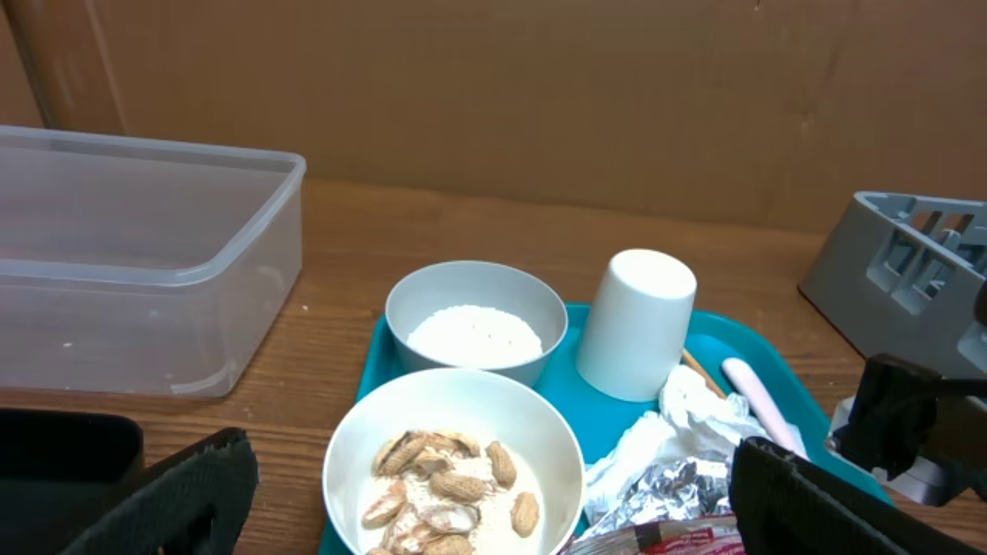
What sign is the crinkled foil wrapper's horizontal offset from centre if leftward counts as positive, positive or negative?
A. negative
B. positive
A

Is a leftward sweep from the image centre the one that risks meeting the crinkled foil wrapper?
A. yes
B. no
B

